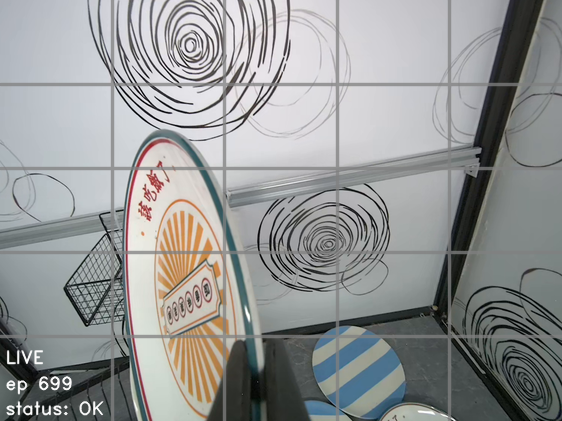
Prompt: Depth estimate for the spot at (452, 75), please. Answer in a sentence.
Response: The camera's distance to the spot at (452, 75) comes out to 0.493 metres.

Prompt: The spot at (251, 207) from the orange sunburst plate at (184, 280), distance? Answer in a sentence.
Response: The segment joining the spot at (251, 207) and the orange sunburst plate at (184, 280) has a length of 0.419 metres.

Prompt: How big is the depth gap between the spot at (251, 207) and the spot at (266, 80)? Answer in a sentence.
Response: The extra depth of the spot at (251, 207) over the spot at (266, 80) is 0.121 metres.

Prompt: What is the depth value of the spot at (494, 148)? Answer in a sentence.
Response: The spot at (494, 148) is at a depth of 0.537 metres.

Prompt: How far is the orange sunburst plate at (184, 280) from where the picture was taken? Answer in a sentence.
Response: By my estimate, the orange sunburst plate at (184, 280) is 0.156 metres from the camera.

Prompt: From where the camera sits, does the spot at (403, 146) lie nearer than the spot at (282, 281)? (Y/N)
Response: Y.

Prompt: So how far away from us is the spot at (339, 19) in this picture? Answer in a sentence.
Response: The camera is separated from the spot at (339, 19) by 0.425 metres.

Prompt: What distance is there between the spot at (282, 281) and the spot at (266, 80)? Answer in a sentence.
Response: As the crow flies, the spot at (282, 281) to the spot at (266, 80) is 0.463 metres.

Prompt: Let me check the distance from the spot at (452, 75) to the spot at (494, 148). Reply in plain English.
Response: Straight-line distance, the spot at (452, 75) to the spot at (494, 148): 0.162 metres.

